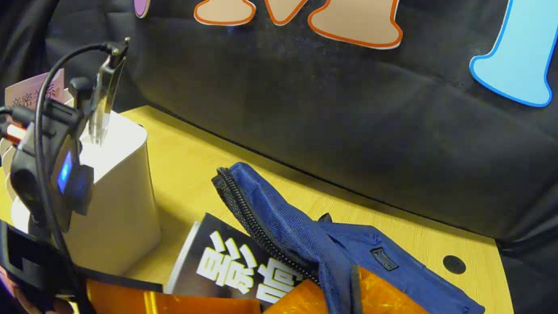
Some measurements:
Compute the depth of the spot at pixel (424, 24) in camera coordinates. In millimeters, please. 298 millimeters, roughly.
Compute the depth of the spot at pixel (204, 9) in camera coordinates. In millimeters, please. 383 millimeters, roughly.
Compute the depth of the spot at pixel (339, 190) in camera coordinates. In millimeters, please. 543 millimeters, roughly.
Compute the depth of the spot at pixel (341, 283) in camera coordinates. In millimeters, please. 113 millimeters, roughly.
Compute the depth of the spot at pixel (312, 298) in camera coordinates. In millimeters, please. 105 millimeters, roughly.
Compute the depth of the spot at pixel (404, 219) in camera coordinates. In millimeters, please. 477 millimeters, roughly.
